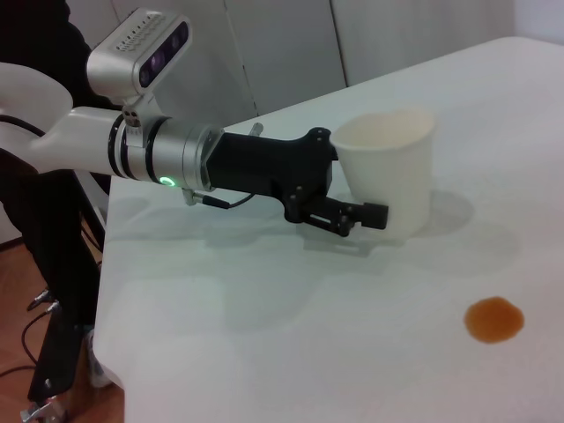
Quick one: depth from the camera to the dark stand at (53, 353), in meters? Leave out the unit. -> 1.463
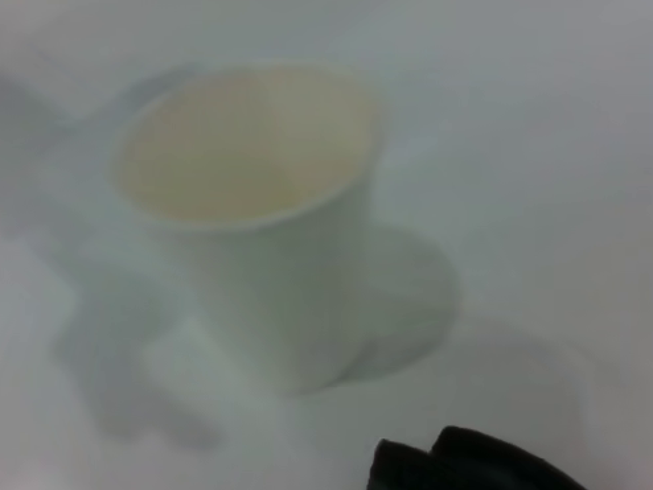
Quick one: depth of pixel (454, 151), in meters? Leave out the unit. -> 0.325
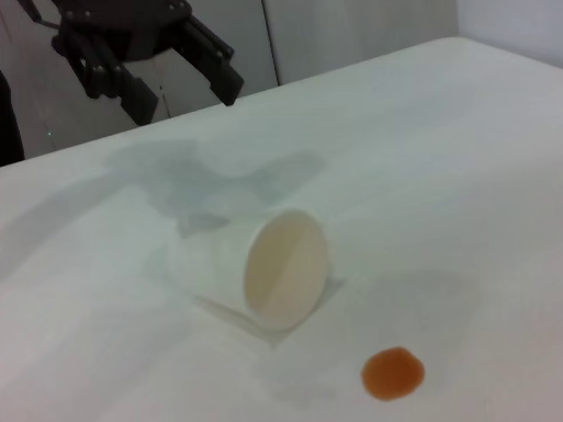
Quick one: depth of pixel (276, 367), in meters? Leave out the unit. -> 0.370
